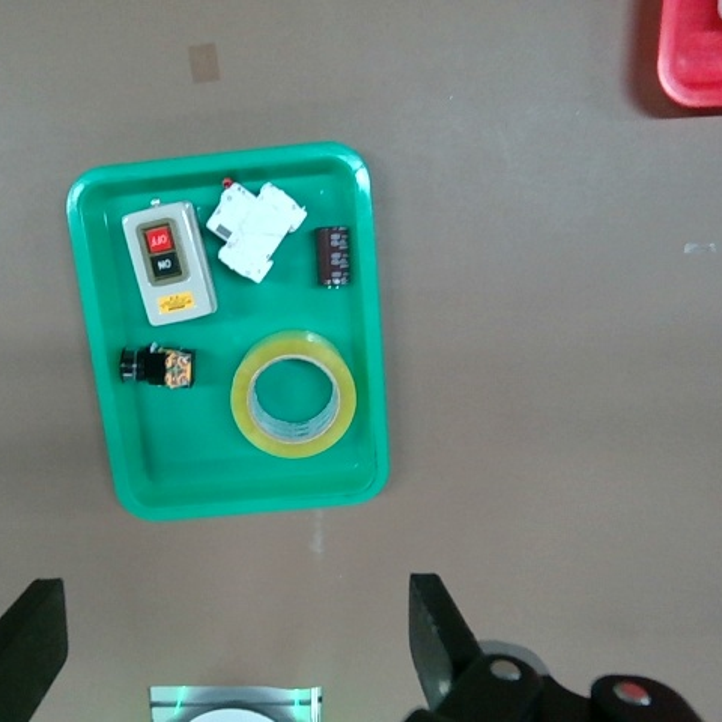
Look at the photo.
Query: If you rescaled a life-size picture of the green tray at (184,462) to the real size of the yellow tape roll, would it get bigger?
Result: no
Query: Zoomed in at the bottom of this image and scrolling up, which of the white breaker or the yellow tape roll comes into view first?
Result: the yellow tape roll
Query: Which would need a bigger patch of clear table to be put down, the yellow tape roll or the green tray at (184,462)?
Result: the green tray
